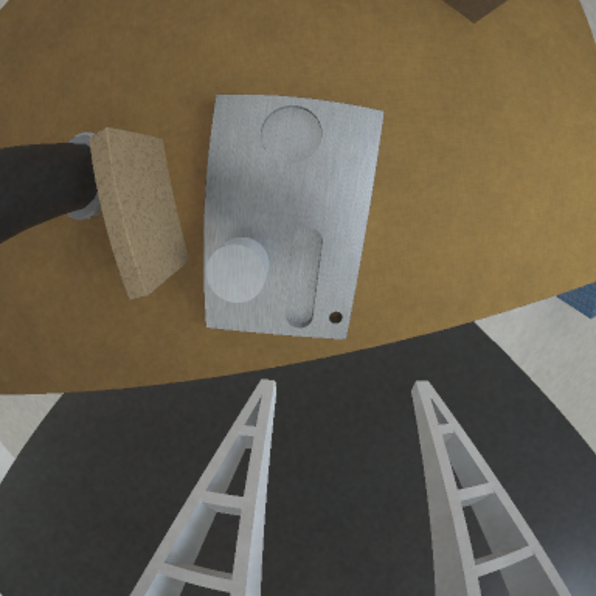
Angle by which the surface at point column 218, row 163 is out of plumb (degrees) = 90°
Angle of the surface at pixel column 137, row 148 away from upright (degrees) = 0°
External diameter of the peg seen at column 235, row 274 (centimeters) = 5 centimetres
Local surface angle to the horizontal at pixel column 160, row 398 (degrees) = 90°
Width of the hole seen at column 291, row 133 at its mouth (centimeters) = 5 centimetres
